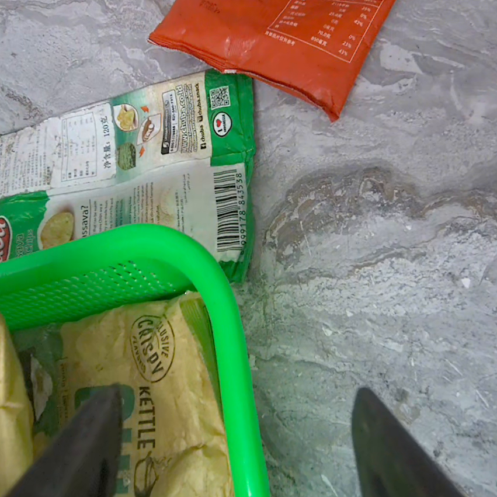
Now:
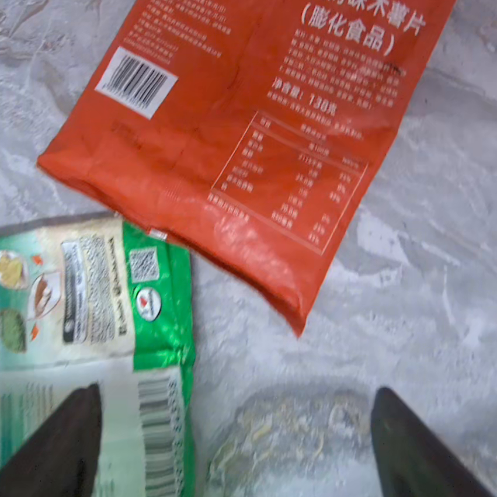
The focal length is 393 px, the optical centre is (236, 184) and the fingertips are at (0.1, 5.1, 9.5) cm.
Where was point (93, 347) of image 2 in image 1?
[182, 155]
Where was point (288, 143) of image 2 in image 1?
out of view
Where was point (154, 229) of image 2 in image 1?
[227, 67]
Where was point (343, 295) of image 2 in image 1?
[369, 101]
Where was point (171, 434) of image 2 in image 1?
[237, 205]
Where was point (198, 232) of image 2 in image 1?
[258, 60]
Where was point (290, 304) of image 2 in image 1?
[326, 102]
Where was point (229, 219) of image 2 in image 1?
[280, 46]
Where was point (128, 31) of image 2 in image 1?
out of view
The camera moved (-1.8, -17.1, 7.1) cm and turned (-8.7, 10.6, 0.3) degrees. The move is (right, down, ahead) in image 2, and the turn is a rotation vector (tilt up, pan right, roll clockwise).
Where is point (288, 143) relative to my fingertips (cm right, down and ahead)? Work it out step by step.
Match in image 1: out of view, so can't triangulate
Depth: about 24.0 cm
Right of the camera: about 3.2 cm
Down from the camera: about -2.3 cm
From the fingertips = (right, down, depth) - fingertips = (3.2, -2.3, 24.0) - (0.1, 5.1, 9.5) = (3.1, -7.4, 14.5) cm
Between the fingers? no
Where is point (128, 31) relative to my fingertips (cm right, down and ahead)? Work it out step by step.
Match in image 1: out of view, so can't triangulate
Depth: about 26.5 cm
Right of the camera: about -7.2 cm
Down from the camera: about -9.6 cm
From the fingertips = (right, down, depth) - fingertips = (-7.2, -9.6, 26.5) - (0.1, 5.1, 9.5) = (-7.3, -14.7, 17.0) cm
Between the fingers? no
